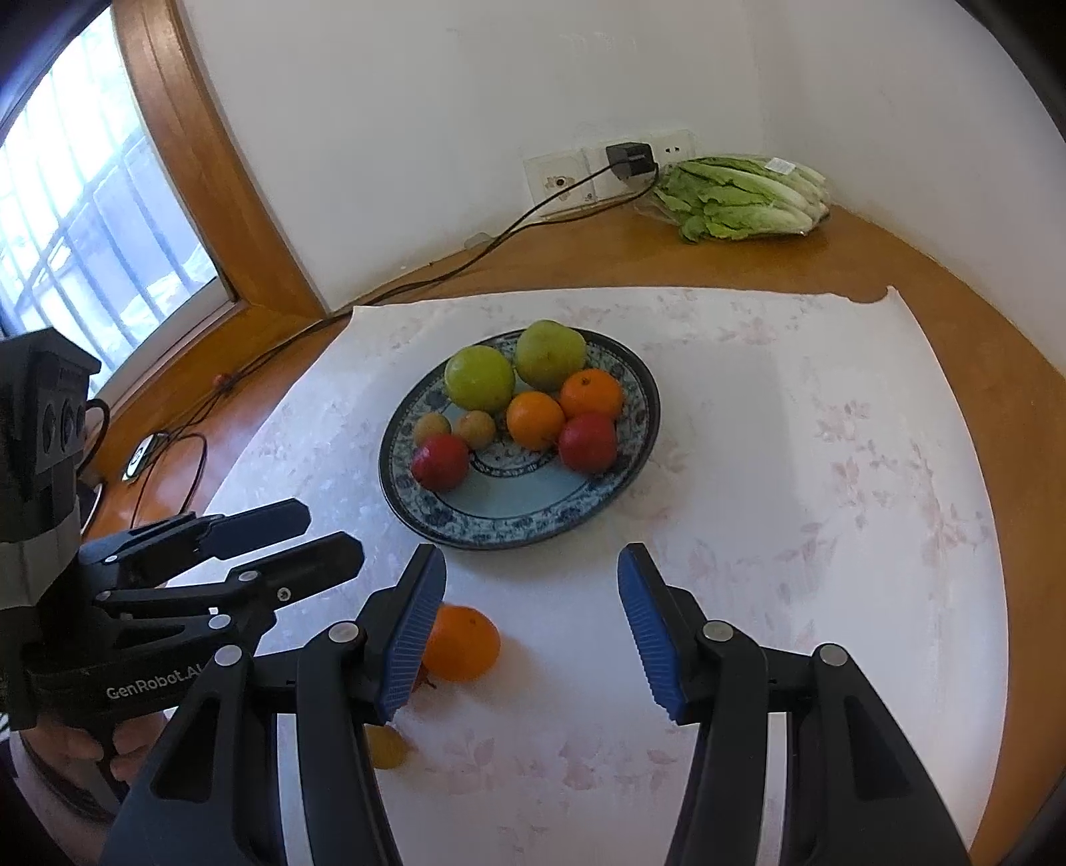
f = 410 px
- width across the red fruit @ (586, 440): 30 millimeters.
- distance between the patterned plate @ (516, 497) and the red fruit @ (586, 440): 51 millimeters.
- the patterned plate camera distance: 224 millimeters.
